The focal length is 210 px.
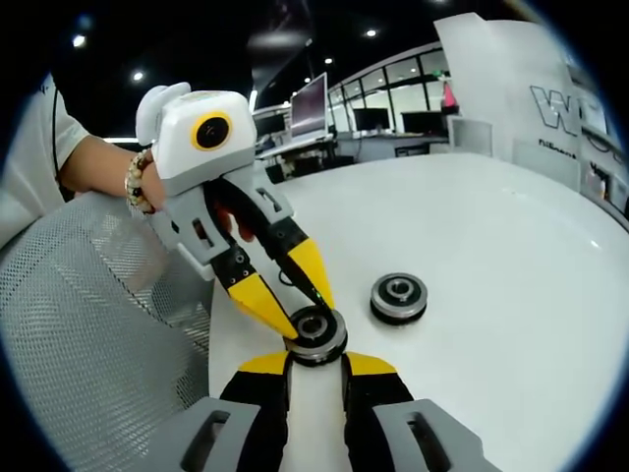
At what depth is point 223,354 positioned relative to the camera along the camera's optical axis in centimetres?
13.8

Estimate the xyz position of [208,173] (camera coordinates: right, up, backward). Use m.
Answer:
(-0.075, 0.055, -0.123)

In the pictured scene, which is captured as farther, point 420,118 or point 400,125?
point 400,125

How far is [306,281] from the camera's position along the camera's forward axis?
5.23 inches

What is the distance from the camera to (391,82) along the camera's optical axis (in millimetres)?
2867

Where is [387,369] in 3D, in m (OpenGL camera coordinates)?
(0.032, -0.053, -0.080)

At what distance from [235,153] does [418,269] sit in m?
0.18

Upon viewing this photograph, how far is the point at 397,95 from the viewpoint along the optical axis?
2971mm

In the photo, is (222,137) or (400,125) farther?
(400,125)

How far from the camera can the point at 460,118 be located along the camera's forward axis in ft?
3.56

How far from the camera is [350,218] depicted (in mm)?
300

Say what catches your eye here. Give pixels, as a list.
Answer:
- black rubber ring (397, 316)

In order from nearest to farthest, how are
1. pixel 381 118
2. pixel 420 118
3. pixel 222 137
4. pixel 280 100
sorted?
pixel 222 137, pixel 381 118, pixel 420 118, pixel 280 100

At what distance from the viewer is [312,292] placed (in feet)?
0.43

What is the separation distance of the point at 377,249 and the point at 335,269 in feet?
0.18

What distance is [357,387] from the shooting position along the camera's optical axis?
0.07 m

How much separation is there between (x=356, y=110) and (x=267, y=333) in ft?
9.47

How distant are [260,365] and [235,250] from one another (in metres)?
0.07
